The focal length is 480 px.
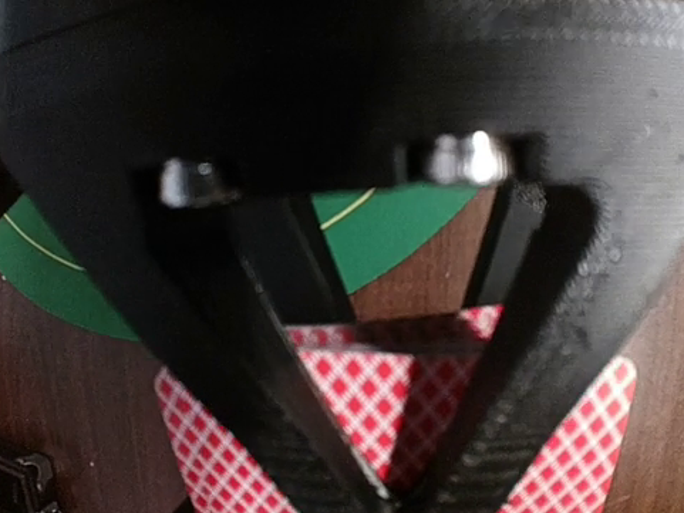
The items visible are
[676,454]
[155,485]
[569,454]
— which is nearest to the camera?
[569,454]

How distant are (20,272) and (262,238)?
29.0 centimetres

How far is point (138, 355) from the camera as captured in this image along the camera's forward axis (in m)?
0.269

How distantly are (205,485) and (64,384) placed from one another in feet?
0.920

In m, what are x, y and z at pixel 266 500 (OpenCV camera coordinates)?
(-0.011, 0.035, 0.062)

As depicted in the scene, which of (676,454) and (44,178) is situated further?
(676,454)

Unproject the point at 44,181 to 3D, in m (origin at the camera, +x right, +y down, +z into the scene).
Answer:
(-0.025, -0.006, 0.035)

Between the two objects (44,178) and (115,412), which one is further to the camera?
(115,412)

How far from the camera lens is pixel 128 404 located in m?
0.273

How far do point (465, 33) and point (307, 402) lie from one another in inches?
1.57

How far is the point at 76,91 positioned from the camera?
0.101ft

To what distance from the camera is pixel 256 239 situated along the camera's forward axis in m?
0.080

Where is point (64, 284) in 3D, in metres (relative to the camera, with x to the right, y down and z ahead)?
(-0.179, 0.018, 0.273)

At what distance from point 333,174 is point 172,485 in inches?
12.01

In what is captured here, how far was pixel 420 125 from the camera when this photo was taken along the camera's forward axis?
30mm

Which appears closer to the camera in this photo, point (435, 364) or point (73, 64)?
point (73, 64)

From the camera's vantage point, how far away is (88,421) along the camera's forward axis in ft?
0.921

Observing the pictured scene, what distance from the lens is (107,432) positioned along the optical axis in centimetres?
27.9

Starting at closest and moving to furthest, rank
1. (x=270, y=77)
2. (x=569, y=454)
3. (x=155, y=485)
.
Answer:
(x=270, y=77)
(x=569, y=454)
(x=155, y=485)

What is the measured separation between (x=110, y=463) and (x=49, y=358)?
0.082 meters

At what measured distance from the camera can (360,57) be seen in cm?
2.8

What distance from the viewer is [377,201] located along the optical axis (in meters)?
0.237
